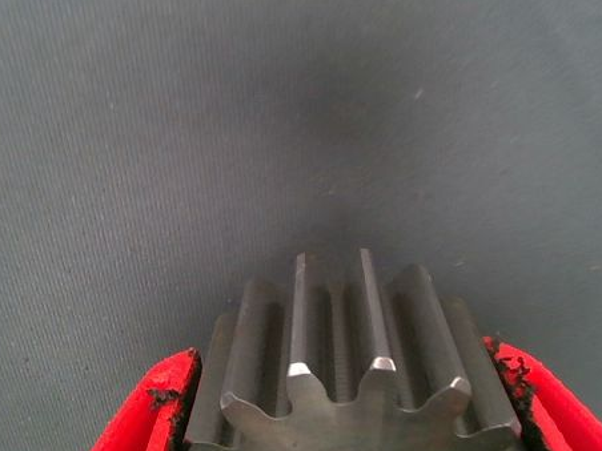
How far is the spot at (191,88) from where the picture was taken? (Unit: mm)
125 mm
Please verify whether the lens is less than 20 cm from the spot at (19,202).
Yep
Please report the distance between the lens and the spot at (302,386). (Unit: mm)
65 mm
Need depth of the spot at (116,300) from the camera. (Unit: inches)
5.7 in
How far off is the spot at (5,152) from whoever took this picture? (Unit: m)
0.126 m
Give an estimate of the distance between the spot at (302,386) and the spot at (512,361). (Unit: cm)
3.6 cm
